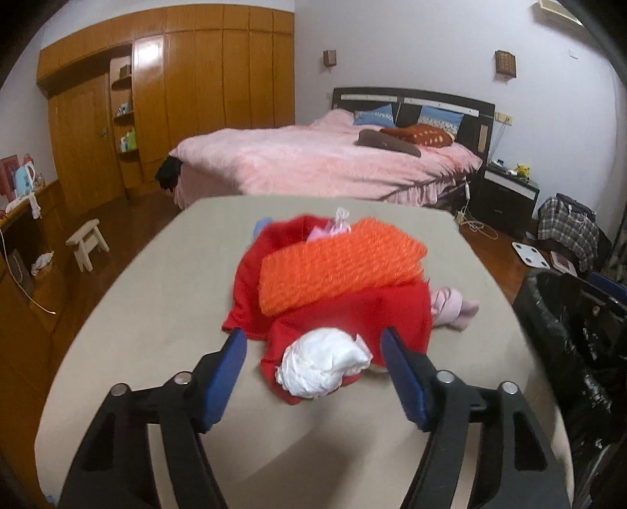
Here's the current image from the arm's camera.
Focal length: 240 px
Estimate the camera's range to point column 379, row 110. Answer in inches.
79.9
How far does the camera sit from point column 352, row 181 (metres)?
0.732
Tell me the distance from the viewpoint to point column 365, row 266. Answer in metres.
0.182
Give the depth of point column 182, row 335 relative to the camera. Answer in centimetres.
21.4
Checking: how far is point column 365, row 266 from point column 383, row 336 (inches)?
3.1
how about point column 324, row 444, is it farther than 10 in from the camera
No.
